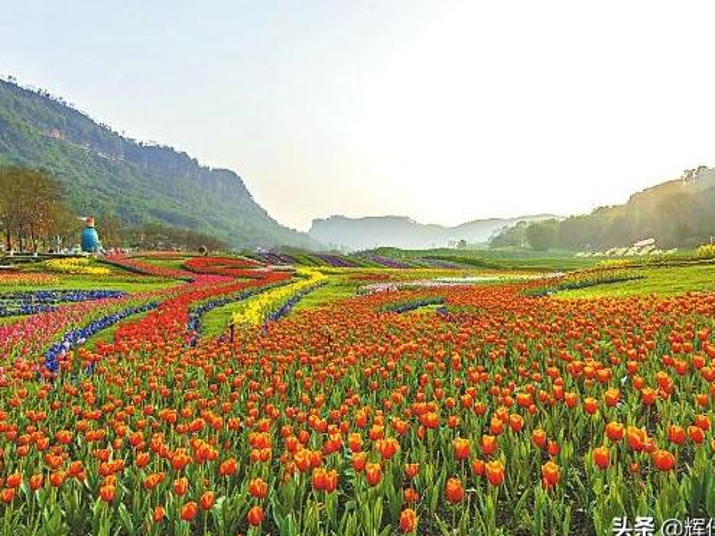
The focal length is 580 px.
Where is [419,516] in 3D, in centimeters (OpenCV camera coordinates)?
(48, 192, 444)

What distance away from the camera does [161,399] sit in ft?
25.0

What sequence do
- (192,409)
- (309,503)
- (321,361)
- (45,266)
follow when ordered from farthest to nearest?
1. (45,266)
2. (321,361)
3. (192,409)
4. (309,503)

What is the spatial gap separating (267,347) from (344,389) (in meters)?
2.40

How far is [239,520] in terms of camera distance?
414cm

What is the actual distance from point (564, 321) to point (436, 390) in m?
4.87

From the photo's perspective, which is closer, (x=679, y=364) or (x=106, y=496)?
(x=106, y=496)

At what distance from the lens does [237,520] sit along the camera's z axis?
414cm

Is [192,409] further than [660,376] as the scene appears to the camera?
Yes

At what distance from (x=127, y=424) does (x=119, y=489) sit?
2.53m

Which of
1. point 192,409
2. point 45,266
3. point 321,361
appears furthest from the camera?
point 45,266

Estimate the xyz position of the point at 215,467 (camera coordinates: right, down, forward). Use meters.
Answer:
(-1.24, 1.75, 5.10)

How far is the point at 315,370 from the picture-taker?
26.6ft

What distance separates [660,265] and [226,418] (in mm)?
27044

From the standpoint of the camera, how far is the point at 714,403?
18.6 feet

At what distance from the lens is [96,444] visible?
6.21m

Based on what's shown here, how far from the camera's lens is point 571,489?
462 centimetres

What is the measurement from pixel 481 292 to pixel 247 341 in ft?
37.1

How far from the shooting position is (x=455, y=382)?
6552 millimetres

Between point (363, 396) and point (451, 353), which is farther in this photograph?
point (451, 353)

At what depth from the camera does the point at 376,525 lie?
392 cm

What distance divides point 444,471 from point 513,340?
4.98m

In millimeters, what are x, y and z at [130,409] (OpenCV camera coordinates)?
(-2350, 1471, 6066)
